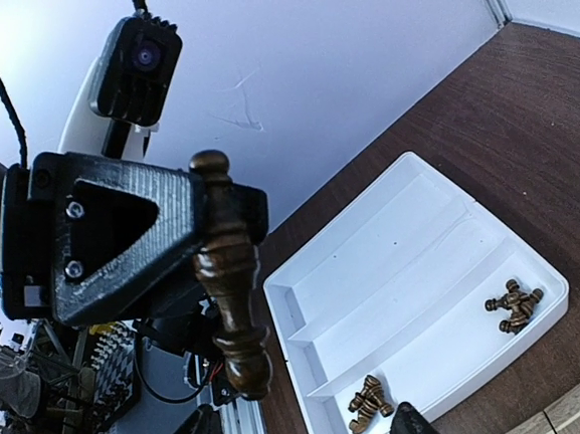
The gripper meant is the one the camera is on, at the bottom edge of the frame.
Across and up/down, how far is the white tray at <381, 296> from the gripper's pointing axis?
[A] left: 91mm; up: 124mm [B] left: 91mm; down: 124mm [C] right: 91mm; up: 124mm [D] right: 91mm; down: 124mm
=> [D]
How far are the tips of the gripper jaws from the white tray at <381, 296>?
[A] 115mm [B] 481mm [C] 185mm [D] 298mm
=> [D]
